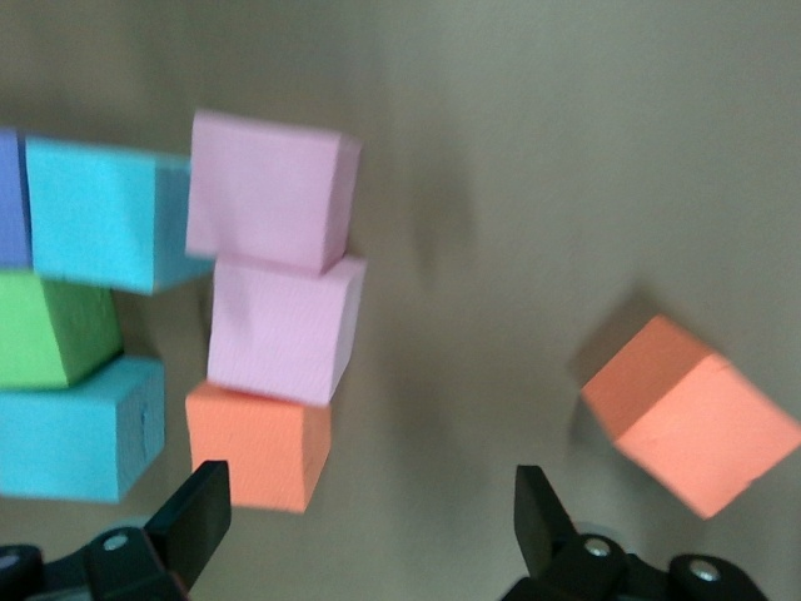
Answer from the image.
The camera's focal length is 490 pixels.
Must the orange block located at (x=677, y=410) go left or right to be in the horizontal centre of the picture? left
Assuming the fingertips can cover 20 cm in a straight line, is the pink cube located at (x=270, y=190) too far for them to reach? no
With a forward move of 9.8 cm, do the fingertips end up beyond where they'd be level with the orange block located at (x=677, y=410)? yes
Which horizontal direction does the green block located at (x=59, y=328) take toward the orange block located at (x=677, y=410) in this image, right or left? right
For the gripper to back away from the orange block located at (x=677, y=410), is the correct image-space direction up or down? down
